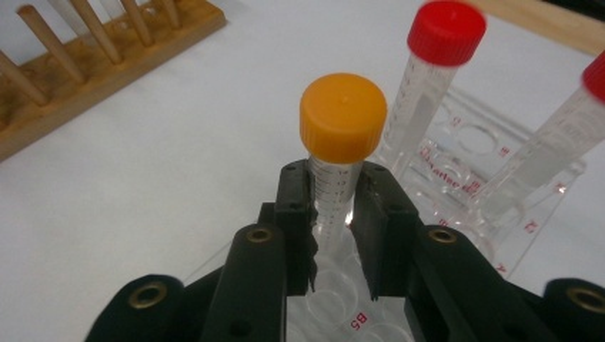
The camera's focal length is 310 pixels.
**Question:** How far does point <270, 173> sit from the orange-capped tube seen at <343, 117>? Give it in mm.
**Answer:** 156 mm

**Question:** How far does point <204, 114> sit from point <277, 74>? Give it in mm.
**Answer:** 70 mm

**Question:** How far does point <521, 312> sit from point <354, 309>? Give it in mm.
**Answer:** 125 mm

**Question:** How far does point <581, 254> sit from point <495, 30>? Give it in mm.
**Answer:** 213 mm

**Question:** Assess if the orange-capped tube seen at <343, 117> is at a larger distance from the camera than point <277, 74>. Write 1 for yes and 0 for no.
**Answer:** 0

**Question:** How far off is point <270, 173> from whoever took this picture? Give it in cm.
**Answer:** 21.1 cm

